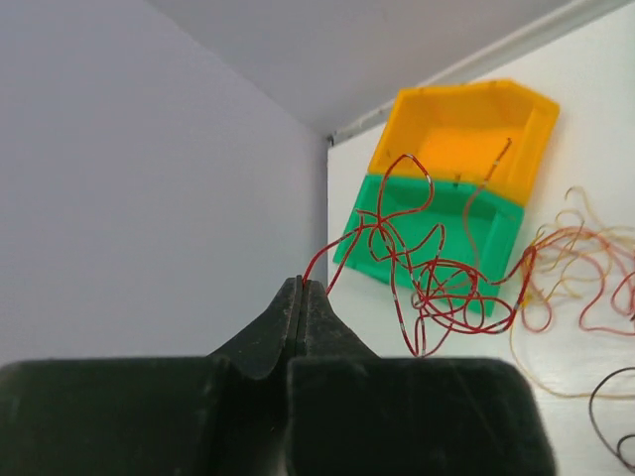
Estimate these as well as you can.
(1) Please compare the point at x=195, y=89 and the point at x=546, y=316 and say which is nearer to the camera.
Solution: In the depth comparison of the point at x=195, y=89 and the point at x=546, y=316, the closer one is the point at x=546, y=316.
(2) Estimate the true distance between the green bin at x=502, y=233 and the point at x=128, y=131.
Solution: Straight-line distance, the green bin at x=502, y=233 to the point at x=128, y=131: 409 mm.
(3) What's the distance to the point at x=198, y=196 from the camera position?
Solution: The distance from the camera to the point at x=198, y=196 is 465 mm.
